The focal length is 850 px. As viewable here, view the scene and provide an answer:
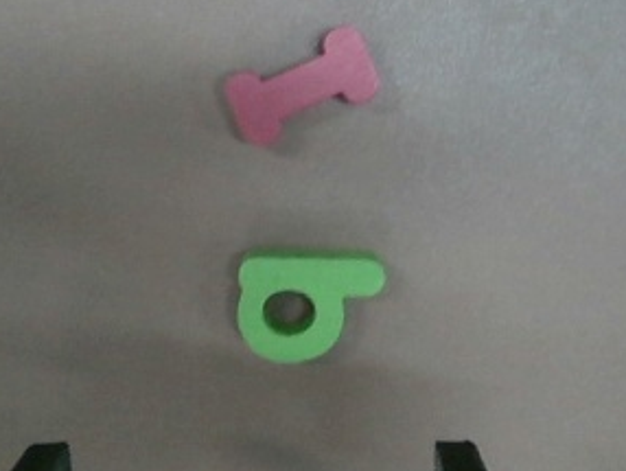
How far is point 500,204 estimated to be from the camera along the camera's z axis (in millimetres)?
192

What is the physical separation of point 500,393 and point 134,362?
0.09 m

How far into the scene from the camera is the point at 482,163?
19.0cm

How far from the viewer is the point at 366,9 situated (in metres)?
0.18

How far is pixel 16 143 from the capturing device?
0.19 meters

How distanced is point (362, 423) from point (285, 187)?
59 mm

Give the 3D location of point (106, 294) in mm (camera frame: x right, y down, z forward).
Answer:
(-47, 13, 195)

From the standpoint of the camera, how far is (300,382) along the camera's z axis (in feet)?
0.66

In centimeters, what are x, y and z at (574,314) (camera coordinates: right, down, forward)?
(6.0, 1.8, 19.8)

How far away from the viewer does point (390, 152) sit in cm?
18.9

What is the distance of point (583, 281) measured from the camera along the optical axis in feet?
0.64

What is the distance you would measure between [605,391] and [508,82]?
7.6cm

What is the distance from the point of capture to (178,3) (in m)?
0.18

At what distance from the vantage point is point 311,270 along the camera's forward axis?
18.7cm

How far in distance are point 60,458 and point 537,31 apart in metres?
0.13

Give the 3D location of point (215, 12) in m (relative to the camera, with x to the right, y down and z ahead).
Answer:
(-0.021, -0.049, 0.182)

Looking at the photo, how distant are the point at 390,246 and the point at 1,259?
3.48 inches

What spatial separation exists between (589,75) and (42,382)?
143 millimetres
